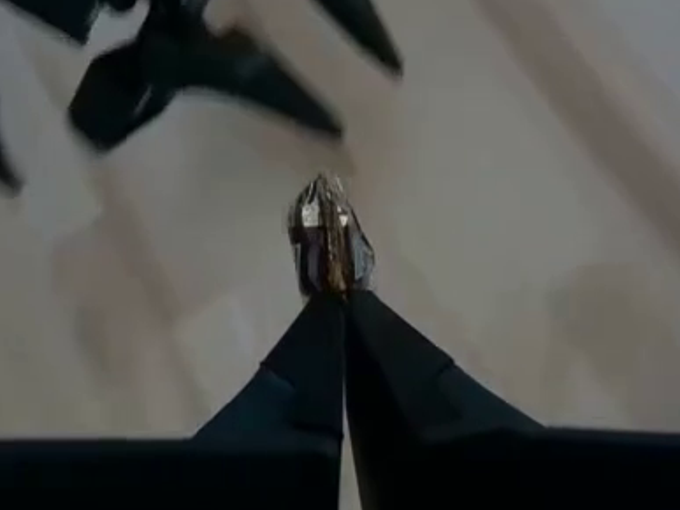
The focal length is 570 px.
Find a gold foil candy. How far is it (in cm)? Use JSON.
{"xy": [329, 240], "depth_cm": 11.6}
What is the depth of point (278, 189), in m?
0.327
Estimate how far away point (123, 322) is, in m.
0.323
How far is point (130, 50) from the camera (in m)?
0.237
